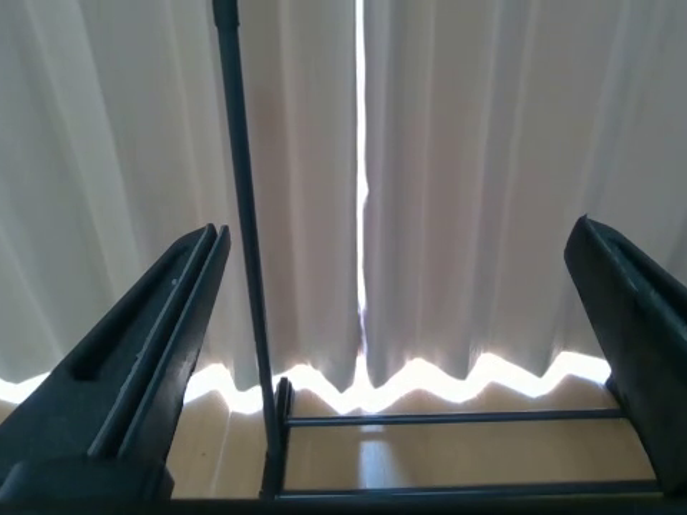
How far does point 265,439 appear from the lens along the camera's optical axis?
3.076 feet

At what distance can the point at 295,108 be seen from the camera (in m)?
0.77

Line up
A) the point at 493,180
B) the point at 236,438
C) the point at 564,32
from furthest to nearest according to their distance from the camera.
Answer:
the point at 236,438 → the point at 493,180 → the point at 564,32

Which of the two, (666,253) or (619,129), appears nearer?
(619,129)

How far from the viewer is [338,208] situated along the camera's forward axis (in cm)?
82.3

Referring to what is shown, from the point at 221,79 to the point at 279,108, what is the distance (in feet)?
0.36

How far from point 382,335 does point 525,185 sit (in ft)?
1.32

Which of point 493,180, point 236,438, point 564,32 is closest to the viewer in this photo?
point 564,32

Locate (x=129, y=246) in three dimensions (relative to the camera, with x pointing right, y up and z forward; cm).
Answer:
(-38.6, 2.0, 86.2)

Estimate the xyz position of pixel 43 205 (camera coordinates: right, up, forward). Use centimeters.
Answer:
(-52.6, 9.2, 84.0)

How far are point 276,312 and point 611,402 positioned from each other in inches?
29.29

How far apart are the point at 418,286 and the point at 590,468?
1.541 ft

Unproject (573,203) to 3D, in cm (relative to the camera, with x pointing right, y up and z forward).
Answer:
(41.4, 9.7, 82.5)

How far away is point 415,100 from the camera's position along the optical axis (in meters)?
0.75

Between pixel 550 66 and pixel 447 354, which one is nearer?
pixel 550 66

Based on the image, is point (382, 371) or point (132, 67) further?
point (382, 371)

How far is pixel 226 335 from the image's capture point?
0.99 metres

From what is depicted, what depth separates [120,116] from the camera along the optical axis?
0.73 metres

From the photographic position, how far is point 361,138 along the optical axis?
29.73 inches

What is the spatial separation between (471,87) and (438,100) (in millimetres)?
55

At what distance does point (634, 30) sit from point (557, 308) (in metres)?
0.52

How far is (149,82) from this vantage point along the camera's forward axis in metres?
0.72

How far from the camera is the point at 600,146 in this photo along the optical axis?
771mm
